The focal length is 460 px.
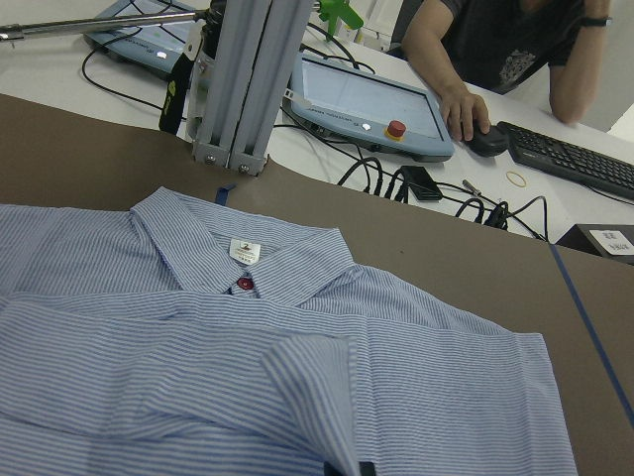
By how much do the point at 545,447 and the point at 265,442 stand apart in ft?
0.716

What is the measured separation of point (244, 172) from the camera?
0.449 metres

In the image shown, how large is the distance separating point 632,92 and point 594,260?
62.90 inches

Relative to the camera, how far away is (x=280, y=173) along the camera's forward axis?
0.475 m

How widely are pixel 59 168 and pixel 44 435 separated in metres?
0.227

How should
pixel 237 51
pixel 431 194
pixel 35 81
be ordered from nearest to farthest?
pixel 237 51, pixel 35 81, pixel 431 194

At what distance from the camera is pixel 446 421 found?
343mm

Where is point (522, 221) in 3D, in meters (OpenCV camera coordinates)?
(0.349, -0.033, 0.785)

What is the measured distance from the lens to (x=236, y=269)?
37.0 cm

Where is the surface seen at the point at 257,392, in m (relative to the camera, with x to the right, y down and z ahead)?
(-0.040, 0.100, 0.304)

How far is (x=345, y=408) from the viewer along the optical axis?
18.0 cm

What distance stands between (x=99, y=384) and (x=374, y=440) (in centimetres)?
18.1

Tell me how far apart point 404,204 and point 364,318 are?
0.185m

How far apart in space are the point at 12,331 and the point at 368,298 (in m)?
0.260

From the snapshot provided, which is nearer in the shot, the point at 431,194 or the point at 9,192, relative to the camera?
the point at 9,192

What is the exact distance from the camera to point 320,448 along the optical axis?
0.170m

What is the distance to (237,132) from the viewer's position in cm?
42.2

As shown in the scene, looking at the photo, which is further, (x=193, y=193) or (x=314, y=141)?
(x=314, y=141)

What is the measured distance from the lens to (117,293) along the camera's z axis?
321 mm

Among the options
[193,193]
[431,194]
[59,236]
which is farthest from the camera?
[431,194]

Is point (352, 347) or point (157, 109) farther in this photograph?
point (157, 109)

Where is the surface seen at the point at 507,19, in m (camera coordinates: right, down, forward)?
(0.492, -0.573, 1.190)

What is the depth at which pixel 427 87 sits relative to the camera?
104.2 cm
